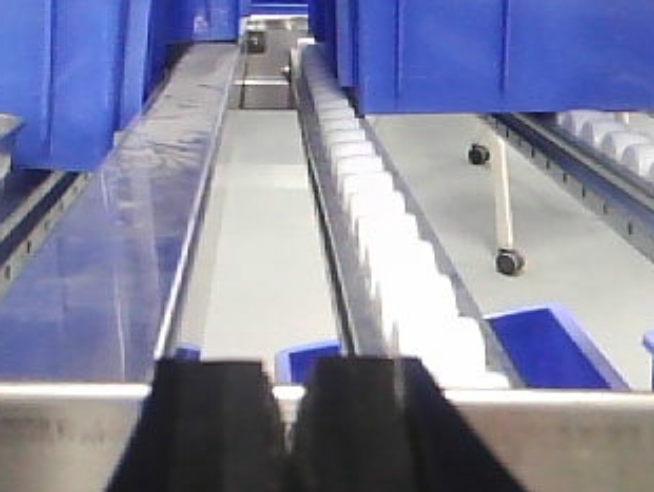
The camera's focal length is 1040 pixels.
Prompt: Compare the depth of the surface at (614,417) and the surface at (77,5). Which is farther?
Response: The surface at (77,5).

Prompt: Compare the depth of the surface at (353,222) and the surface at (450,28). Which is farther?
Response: The surface at (450,28).

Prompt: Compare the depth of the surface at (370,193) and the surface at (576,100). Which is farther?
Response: The surface at (576,100).

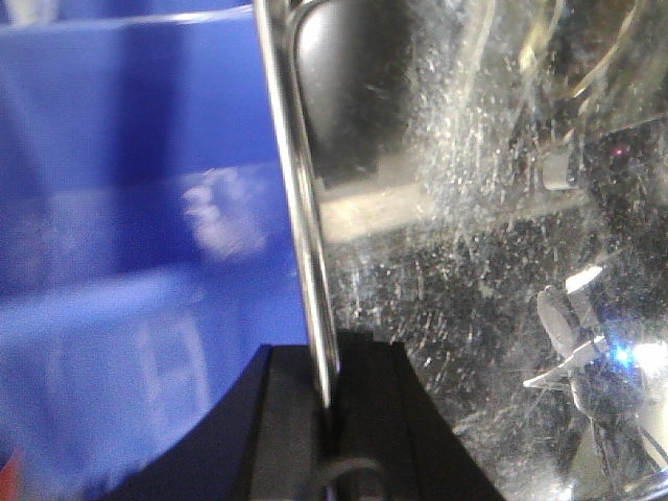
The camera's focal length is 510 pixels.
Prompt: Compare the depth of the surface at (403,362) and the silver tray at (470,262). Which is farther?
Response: The silver tray at (470,262).

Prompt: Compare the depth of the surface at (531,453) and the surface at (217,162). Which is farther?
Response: The surface at (217,162).

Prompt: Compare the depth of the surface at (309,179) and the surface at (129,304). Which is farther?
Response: The surface at (129,304).

